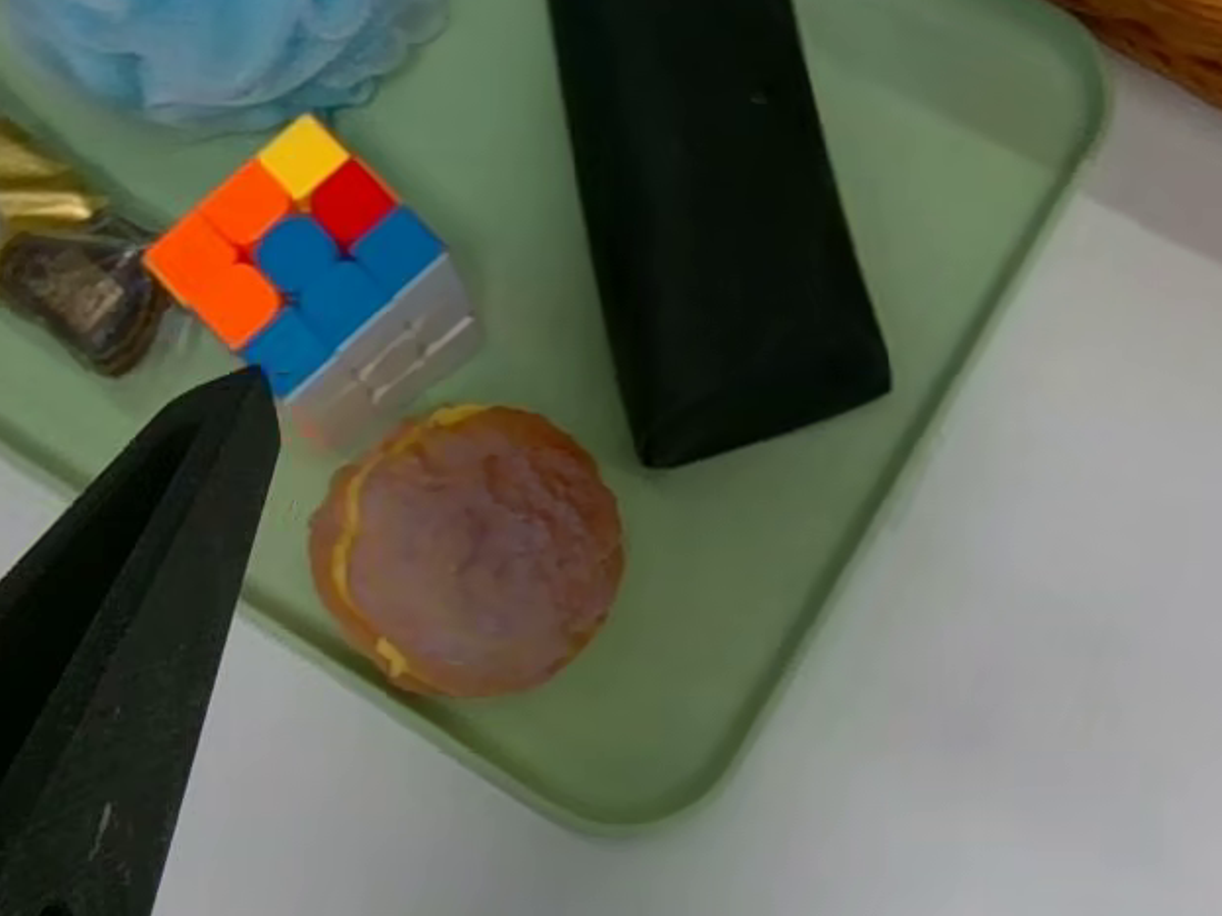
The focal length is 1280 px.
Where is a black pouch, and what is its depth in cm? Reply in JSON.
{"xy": [738, 308], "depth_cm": 32.5}
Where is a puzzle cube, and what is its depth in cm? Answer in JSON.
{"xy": [310, 269], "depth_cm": 31.2}
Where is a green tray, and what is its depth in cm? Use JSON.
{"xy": [956, 67], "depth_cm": 37.8}
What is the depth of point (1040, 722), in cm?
33.1
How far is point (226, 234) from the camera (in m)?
0.316
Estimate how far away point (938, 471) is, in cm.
35.0
